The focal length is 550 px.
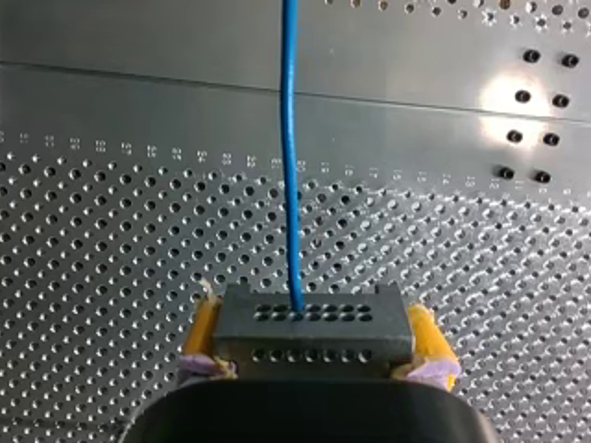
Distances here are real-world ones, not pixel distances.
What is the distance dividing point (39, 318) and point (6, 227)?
0.08 metres

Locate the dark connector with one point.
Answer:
(311, 314)

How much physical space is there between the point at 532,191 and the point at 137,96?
0.33 m

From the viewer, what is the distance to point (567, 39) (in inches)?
16.58

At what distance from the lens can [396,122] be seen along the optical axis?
17.33 inches

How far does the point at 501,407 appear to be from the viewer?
0.51 meters

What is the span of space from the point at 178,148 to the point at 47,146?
10.3 cm

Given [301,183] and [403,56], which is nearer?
[403,56]

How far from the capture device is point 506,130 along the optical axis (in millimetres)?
441

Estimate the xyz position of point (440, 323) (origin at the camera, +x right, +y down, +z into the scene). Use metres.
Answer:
(0.129, 0.091, 0.489)

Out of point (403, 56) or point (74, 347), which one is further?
point (74, 347)

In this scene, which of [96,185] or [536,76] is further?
[96,185]

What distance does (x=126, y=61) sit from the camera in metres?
0.43

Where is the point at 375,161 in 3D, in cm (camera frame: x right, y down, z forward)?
(6.5, -4.8, 44.9)

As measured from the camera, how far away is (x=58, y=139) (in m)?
0.45

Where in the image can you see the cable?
(290, 155)

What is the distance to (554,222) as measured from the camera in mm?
462

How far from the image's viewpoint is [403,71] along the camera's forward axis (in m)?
0.43

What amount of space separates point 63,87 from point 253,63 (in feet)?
0.48
